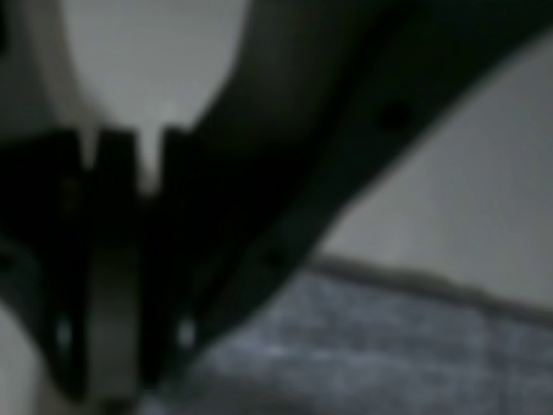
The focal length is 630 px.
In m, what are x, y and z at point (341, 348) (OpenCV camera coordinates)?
(0.017, 0.037, 0.168)

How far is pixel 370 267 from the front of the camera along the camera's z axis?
191 millimetres

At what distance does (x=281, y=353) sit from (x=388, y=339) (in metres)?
0.041

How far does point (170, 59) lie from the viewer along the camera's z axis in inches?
6.55

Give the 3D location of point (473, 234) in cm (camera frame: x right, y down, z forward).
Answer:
(6.4, 1.1, 23.6)

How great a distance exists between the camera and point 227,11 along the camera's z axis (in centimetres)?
19.1

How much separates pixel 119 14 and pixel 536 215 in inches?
7.27

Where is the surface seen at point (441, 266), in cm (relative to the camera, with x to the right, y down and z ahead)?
(5.0, 2.0, 21.4)

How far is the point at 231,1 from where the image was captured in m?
0.195

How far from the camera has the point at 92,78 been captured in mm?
144

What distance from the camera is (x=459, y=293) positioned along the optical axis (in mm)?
215

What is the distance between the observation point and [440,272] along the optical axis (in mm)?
213

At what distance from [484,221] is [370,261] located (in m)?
0.069

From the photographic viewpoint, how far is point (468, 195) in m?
0.245

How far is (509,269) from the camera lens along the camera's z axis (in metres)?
0.242
